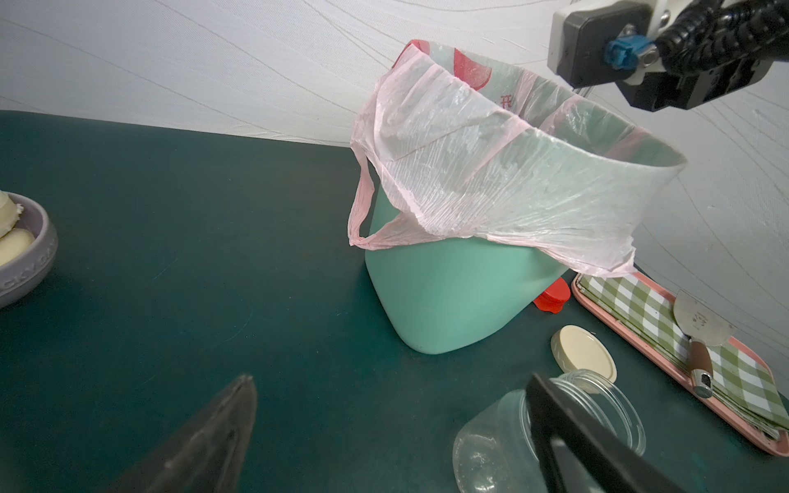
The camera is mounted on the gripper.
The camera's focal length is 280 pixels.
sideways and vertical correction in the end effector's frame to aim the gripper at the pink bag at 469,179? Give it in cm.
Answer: right by 5.2 centimeters and up by 3.8 centimeters
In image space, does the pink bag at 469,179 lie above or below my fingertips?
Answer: above
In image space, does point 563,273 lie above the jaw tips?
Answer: yes
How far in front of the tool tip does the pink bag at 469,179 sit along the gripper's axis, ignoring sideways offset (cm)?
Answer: 11.6 centimeters
